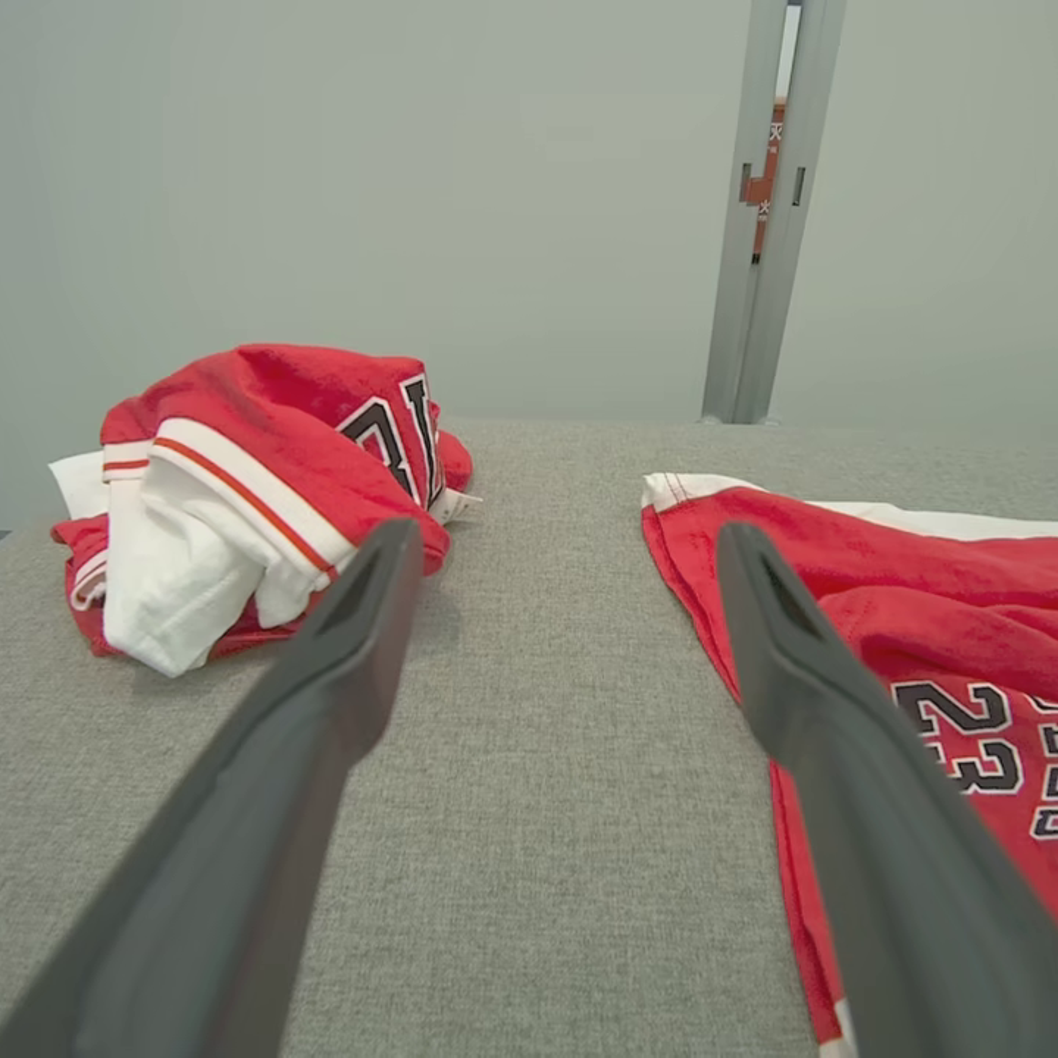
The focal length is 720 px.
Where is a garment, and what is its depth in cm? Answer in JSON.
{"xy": [282, 445], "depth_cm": 25.7}
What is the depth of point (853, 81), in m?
0.642
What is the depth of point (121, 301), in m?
0.738
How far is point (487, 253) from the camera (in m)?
0.718
